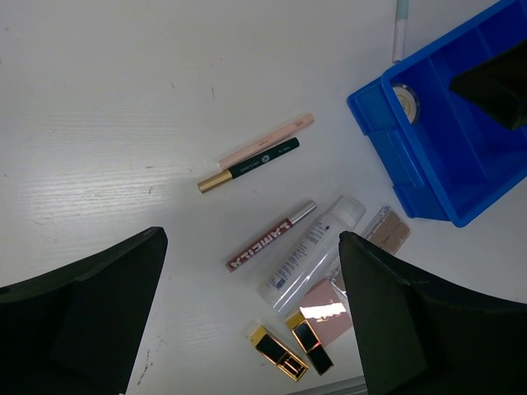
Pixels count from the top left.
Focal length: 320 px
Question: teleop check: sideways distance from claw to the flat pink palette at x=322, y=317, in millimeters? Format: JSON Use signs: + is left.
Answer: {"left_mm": -80}

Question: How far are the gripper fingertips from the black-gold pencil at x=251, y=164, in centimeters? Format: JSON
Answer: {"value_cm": 23.4}

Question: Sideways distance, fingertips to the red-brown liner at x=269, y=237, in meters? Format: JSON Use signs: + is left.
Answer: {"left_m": -0.012}

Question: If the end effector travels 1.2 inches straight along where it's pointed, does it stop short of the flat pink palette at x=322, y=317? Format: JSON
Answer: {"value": true}

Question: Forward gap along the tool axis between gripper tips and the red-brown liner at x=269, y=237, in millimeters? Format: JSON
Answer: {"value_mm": 129}

